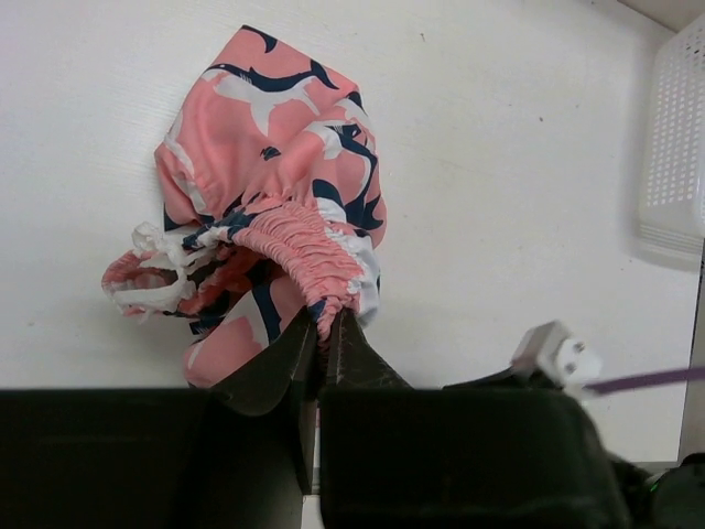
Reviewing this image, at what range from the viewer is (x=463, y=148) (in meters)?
0.551

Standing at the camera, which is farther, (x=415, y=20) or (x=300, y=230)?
(x=415, y=20)

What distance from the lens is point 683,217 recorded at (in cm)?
57.9

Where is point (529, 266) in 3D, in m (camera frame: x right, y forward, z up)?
(0.255, 0.593, 0.004)

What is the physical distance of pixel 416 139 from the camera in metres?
0.527

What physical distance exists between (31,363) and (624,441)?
0.799m

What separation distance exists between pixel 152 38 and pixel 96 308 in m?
0.268

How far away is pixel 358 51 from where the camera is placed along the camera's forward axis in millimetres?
497

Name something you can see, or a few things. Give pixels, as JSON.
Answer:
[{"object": "white drawstring", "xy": [155, 245]}]

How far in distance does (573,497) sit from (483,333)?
1.862 feet

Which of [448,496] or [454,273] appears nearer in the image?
[448,496]

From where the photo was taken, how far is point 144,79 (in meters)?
0.418

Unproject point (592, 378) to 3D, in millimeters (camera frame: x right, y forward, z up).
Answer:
(154, 267, -68)

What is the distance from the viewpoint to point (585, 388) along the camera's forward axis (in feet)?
0.864

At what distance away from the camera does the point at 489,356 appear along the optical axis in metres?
0.573

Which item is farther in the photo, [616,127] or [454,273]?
[616,127]

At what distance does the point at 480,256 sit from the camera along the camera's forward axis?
564 millimetres

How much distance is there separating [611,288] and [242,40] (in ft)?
2.012
